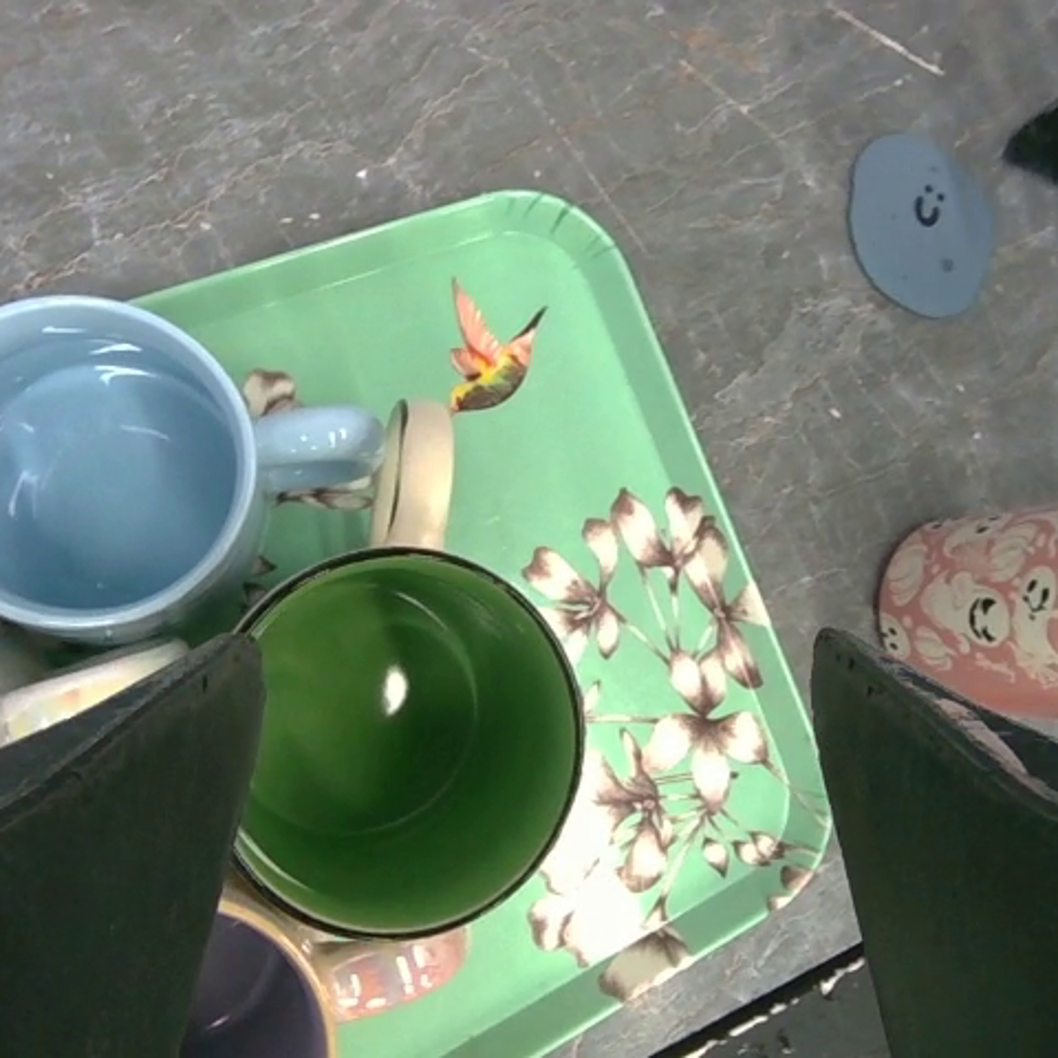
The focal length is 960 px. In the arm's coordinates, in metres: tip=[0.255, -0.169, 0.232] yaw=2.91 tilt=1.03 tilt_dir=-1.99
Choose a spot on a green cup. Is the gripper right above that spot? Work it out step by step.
Green cup: at (415, 781)
Where the gripper would land: (372, 650)
Error right in the image ≈ 0.015 m
Error up in the image ≈ -0.047 m
Image right, in the arm's axes = (cos(yaw), sin(yaw)) = (cos(2.91), sin(2.91)) = (-0.973, 0.230)
Image up, in the arm's axes = (-sin(yaw), cos(yaw)) = (-0.230, -0.973)
Move = error right × image right + error up × image up = 0.015 × (-0.973, 0.230) + (-0.047) × (-0.230, -0.973) = (-0.004, 0.049) m
Goal = tip + move = (0.255, -0.169) + (-0.004, 0.049) = (0.251, -0.120) m
Distance to move = √((-0.004)² + 0.049²) = 0.049 m
Lined up (within 0.02 m)? 0.049 ≥ 0.02, so no
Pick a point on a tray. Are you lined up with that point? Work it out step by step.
Tray: at (589, 519)
Where the gripper would land: (372, 650)
Error right in the image ≈ 0.088 m
Error up in the image ≈ 0.053 m
Image right, in the arm's axes = (cos(yaw), sin(yaw)) = (cos(2.91), sin(2.91)) = (-0.973, 0.230)
Image up, in the arm's axes = (-sin(yaw), cos(yaw)) = (-0.230, -0.973)
Move = error right × image right + error up × image up = 0.088 × (-0.973, 0.230) + 0.053 × (-0.230, -0.973) = (-0.098, -0.031) m
Goal = tip + move = (0.255, -0.169) + (-0.098, -0.031) = (0.157, -0.200) m
Distance to move = √((-0.098)² + (-0.031)²) = 0.103 m
Lined up (within 0.02 m)? 0.103 ≥ 0.02, so no
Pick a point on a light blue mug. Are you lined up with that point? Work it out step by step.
Light blue mug: at (91, 472)
Where the gripper would land: (372, 650)
Error right in the image ≈ -0.097 m
Error up in the image ≈ 0.062 m
Image right, in the arm's axes = (cos(yaw), sin(yaw)) = (cos(2.91), sin(2.91)) = (-0.973, 0.230)
Image up, in the arm's axes = (-sin(yaw), cos(yaw)) = (-0.230, -0.973)
Move = error right × image right + error up × image up = -0.097 × (-0.973, 0.230) + 0.062 × (-0.230, -0.973) = (0.080, -0.083) m
Goal = tip + move = (0.255, -0.169) + (0.080, -0.083) = (0.335, -0.252) m
Distance to move = √(0.080² + (-0.083)²) = 0.115 m
Lined up (within 0.02 m)? 0.115 ≥ 0.02, so no
